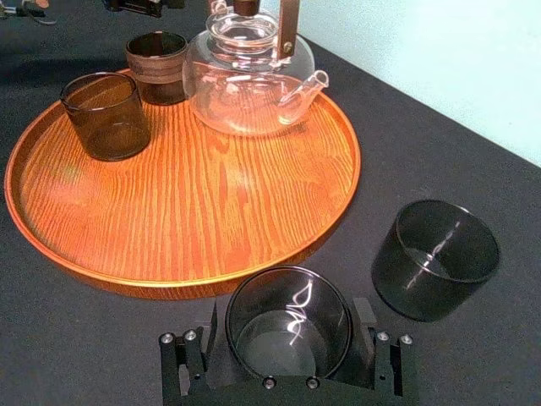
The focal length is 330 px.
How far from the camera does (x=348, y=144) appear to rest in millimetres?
350

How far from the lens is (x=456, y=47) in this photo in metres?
0.367

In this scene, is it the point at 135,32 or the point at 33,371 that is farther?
the point at 135,32

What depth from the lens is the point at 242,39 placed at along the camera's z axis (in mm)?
306

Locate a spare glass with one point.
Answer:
(435,257)

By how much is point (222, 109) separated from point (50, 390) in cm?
25.9

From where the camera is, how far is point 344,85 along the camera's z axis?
0.441 meters

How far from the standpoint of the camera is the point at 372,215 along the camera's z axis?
293 mm

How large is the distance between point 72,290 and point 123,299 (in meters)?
0.039

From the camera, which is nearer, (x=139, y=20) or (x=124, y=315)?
(x=124, y=315)

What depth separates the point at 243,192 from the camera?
30.3 centimetres

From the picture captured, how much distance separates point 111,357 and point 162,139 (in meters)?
0.219

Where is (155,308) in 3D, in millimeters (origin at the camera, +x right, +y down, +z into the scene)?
(-81, 69, 230)

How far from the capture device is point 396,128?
38.1 centimetres

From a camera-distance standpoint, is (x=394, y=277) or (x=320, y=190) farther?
(x=320, y=190)

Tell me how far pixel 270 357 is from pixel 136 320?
3.80 inches

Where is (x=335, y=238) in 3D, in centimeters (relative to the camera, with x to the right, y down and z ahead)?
(5.2, 2.5, 27.6)

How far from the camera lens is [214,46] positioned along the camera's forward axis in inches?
12.56
